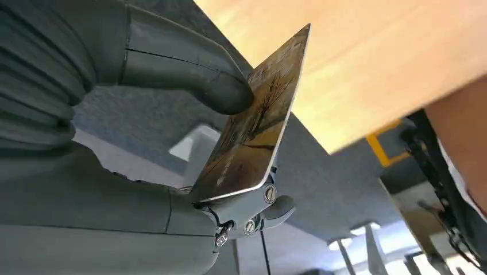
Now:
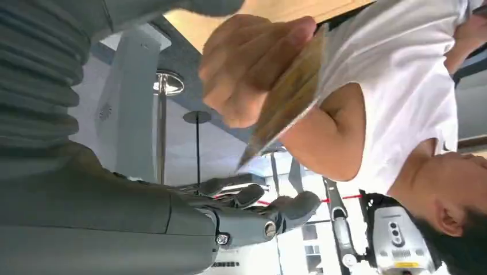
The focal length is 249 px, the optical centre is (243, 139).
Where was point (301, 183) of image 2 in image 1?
[386, 271]
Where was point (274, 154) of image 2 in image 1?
[342, 241]
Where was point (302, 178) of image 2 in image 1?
[385, 266]
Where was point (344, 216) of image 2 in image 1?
out of view
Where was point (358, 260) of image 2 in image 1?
out of view
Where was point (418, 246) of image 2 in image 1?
out of view
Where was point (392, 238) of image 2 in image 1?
out of view
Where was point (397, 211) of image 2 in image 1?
out of view
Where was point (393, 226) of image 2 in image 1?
out of view
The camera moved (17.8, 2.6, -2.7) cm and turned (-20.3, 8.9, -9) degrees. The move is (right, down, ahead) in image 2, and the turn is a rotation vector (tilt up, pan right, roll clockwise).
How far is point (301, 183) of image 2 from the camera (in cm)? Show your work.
Same point in image 1: (386, 271)
Lens distortion: small
Without the rotation = (386, 271) rotated by (20.3, -8.9, 9) degrees = (314, 182)
Parallax in x = 314 - 301 = 13 px
Pixels from centre = 314 - 243 = 71 px
Depth = (focal length * move right - pixels from centre * move ahead) / parallax = (249 * 17.8 - 71 * (-2.7)) / 13 = (4432.2 - (-191.7)) / 13 = 4623.9 / 13 = 355.7 cm
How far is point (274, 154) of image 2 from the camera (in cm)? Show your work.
Same point in image 1: (342, 241)
Lens distortion: small
Without the rotation = (342, 241) rotated by (20.3, -8.9, 9) degrees = (285, 155)
Parallax in x = 285 - 274 = 11 px
Pixels from centre = 285 - 243 = 42 px
Depth = (focal length * move right - pixels from centre * move ahead) / parallax = (249 * 17.8 - 42 * (-2.7)) / 11 = (4432.2 - (-113.4)) / 11 = 4545.6 / 11 = 413.2 cm
